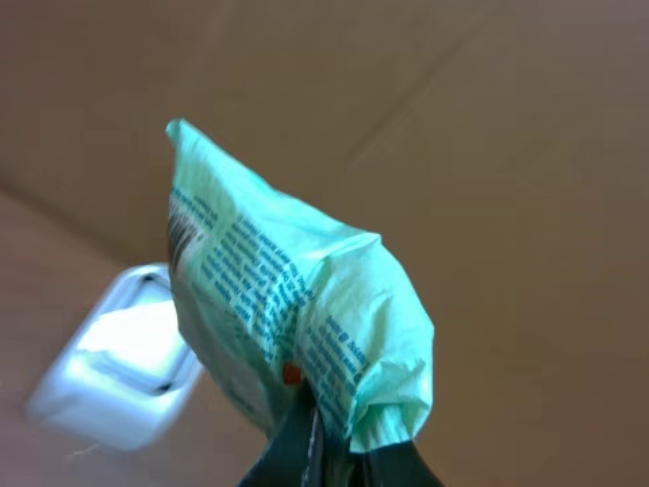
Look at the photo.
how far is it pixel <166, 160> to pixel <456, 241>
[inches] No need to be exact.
10 inches
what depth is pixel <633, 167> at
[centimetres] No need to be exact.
30 centimetres
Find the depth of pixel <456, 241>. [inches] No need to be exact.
15 inches
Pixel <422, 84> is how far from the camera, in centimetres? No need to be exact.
30 centimetres
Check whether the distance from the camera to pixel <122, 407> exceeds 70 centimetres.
no
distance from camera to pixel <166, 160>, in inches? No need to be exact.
15 inches
